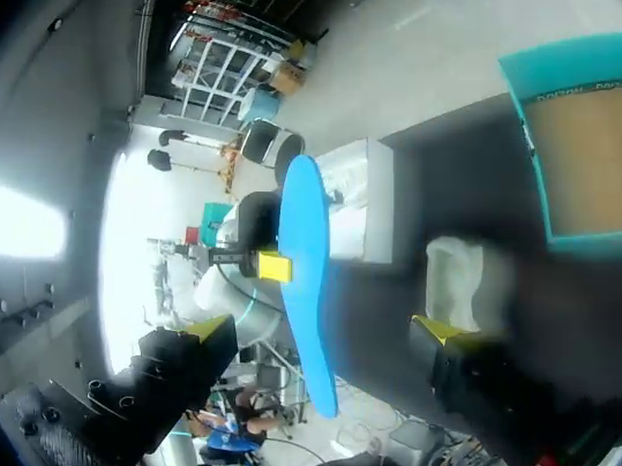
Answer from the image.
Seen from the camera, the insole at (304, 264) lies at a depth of 19.9 cm.
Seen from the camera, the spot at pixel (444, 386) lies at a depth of 6.3 cm.
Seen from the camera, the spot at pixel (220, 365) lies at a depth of 9.0 cm.
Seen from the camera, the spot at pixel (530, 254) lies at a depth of 28.7 cm.
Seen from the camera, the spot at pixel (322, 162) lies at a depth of 67.4 cm.
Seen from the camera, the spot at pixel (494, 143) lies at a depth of 35.3 cm.
